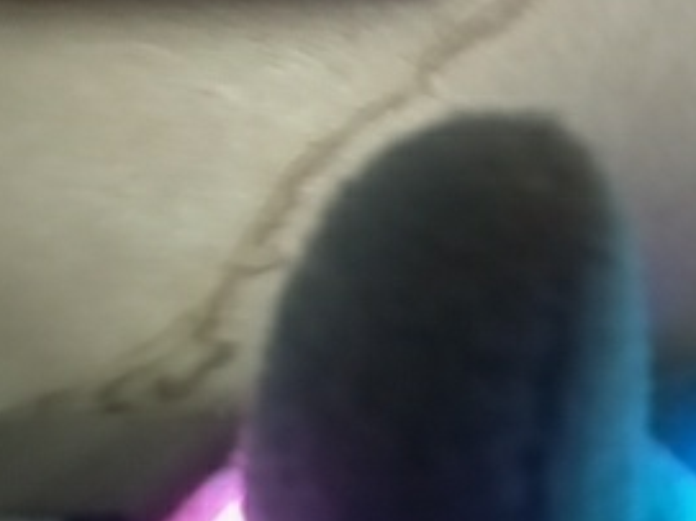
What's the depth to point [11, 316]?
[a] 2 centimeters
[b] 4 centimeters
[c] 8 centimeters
[c] 8 centimeters
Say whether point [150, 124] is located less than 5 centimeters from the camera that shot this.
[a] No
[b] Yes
[a] No
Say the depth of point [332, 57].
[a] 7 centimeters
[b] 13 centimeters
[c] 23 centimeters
[a] 7 centimeters
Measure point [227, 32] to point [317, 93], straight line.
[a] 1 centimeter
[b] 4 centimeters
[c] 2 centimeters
[a] 1 centimeter
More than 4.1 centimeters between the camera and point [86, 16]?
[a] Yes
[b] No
[a] Yes
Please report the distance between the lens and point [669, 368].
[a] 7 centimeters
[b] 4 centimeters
[a] 7 centimeters
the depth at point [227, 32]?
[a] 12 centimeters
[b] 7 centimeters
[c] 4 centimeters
[b] 7 centimeters
